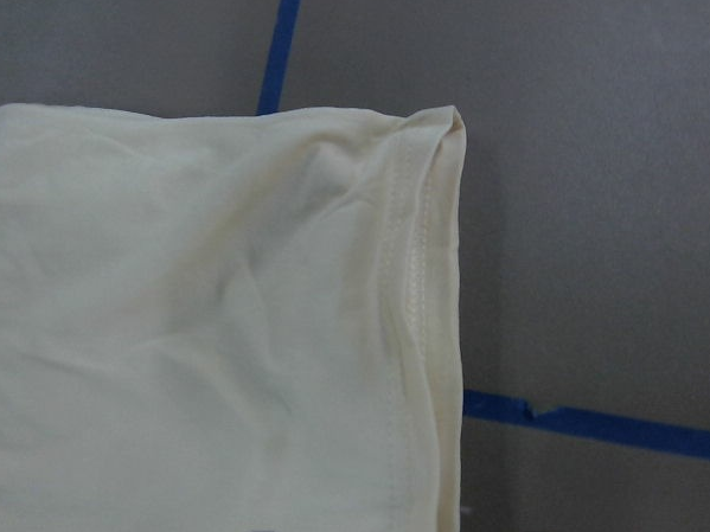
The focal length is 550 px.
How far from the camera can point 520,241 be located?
0.222 m

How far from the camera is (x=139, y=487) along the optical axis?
0.214m

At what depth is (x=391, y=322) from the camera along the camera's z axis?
213 millimetres

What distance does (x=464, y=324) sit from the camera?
21.9 centimetres

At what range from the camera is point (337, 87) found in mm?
252

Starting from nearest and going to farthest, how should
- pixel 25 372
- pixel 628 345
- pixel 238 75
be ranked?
1. pixel 628 345
2. pixel 25 372
3. pixel 238 75

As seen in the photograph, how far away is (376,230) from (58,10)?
0.219 meters

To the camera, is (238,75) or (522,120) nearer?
(522,120)

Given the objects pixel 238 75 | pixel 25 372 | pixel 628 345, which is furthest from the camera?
pixel 238 75

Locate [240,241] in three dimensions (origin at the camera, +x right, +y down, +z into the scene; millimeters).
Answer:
(-49, -11, 232)

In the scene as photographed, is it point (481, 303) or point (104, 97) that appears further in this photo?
point (104, 97)

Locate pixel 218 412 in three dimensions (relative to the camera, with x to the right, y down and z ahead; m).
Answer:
(-0.054, 0.058, 0.216)

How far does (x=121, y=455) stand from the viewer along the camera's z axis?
0.218m

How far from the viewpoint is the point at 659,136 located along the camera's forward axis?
8.68 inches

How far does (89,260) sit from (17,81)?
4.92 inches

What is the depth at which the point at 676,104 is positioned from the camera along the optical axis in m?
0.222

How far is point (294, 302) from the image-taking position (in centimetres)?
22.4

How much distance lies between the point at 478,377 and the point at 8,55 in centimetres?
29.1

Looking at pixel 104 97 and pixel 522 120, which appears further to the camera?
pixel 104 97

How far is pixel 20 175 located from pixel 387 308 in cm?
17.6

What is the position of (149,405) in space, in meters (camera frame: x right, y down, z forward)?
(-0.083, 0.056, 0.221)

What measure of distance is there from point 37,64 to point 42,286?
0.128m

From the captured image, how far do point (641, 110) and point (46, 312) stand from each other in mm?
263
